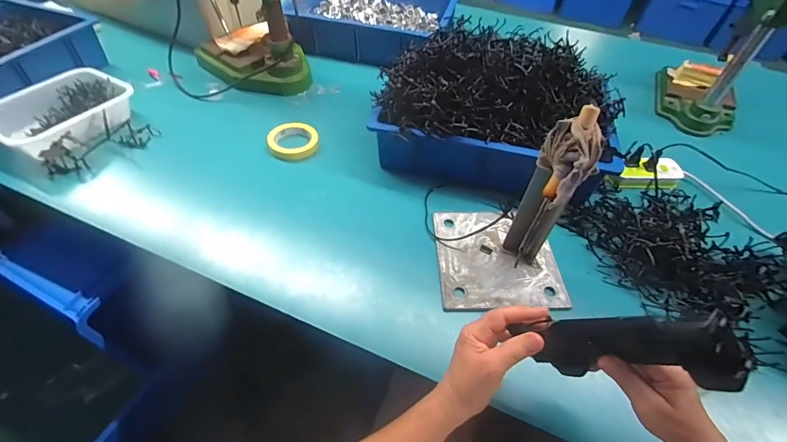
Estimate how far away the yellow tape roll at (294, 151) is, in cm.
79.4
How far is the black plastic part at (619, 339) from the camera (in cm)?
36.0
